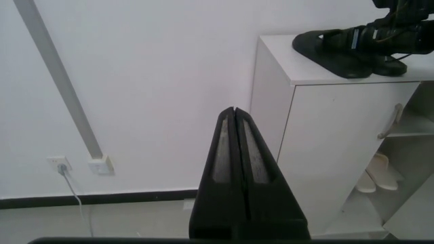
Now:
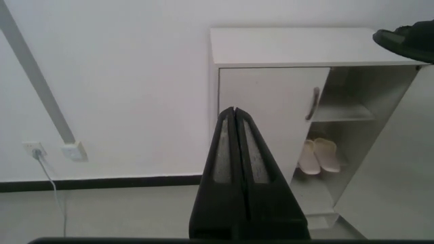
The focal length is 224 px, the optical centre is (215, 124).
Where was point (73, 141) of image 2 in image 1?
[101, 156]
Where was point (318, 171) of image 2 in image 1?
[374, 189]
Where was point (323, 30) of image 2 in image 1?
hidden
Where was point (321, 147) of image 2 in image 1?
[371, 161]
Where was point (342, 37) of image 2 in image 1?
hidden
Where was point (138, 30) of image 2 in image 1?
[179, 38]
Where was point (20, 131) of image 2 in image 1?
[46, 146]
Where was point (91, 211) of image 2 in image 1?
[118, 228]
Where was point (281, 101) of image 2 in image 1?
[356, 119]
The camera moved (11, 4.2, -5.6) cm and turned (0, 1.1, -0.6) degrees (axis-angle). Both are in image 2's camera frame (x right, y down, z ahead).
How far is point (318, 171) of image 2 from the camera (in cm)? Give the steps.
In image 1: (374, 189)
Lens distortion: small
Without the rotation = (374, 189) rotated by (0, -1.1, 0.6) degrees = (367, 190)
Disparity in x = 367 - 318 = 49 px
Pixels from centre = 367 - 215 = 152 px
Depth = (focal length * move right - pixels from centre * move ahead) / disparity = (224 * 11 - 152 * (-5.6)) / 49 = (2464 - (-851.2)) / 49 = 3315.2 / 49 = 67.7 cm
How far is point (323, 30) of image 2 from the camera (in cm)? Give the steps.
In image 1: hidden, so can't triangulate
Depth by eye: about 58.8 cm
